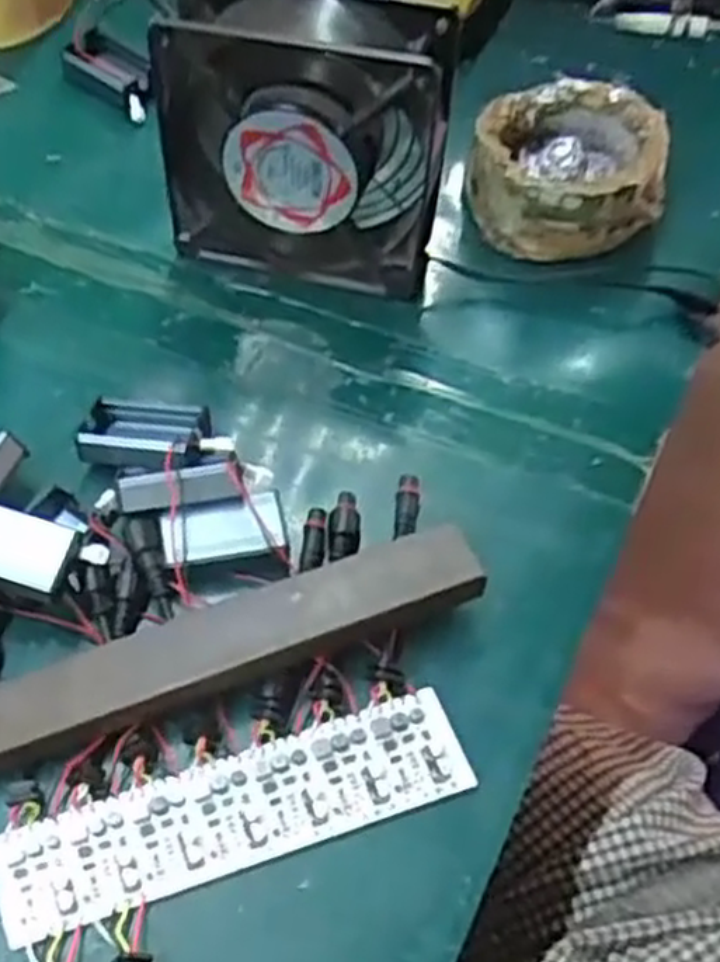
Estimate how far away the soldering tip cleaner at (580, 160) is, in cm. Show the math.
Opposite edges: (466, 171), (667, 171)
Physical size ≈ 9.7 cm
Size in the image = 667 − 466 = 201 px
Focal length ≈ 1010 px
Distance from the camera = focal length × physical size / size in the image = 1010 × 9.7 / 201 = 48.7 cm
